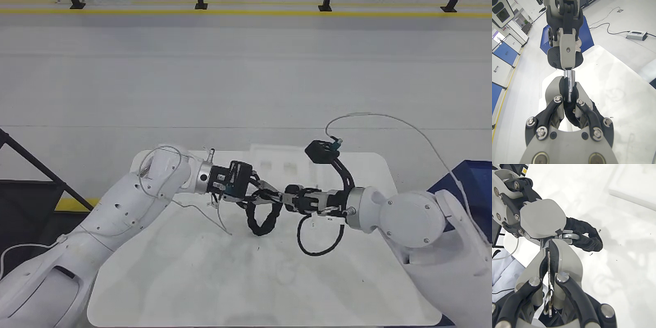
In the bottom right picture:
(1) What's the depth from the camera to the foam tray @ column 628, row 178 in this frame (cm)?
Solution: The foam tray @ column 628, row 178 sits about 35.1 centimeters away.
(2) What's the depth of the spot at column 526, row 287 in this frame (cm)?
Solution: The spot at column 526, row 287 sits about 7.6 centimeters away.
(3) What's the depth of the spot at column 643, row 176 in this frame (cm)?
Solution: The spot at column 643, row 176 sits about 33.9 centimeters away.
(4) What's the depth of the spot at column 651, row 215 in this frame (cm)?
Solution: The spot at column 651, row 215 sits about 35.7 centimeters away.
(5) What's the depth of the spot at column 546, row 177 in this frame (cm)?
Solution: The spot at column 546, row 177 sits about 51.8 centimeters away.
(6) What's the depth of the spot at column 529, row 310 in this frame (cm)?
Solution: The spot at column 529, row 310 sits about 7.5 centimeters away.
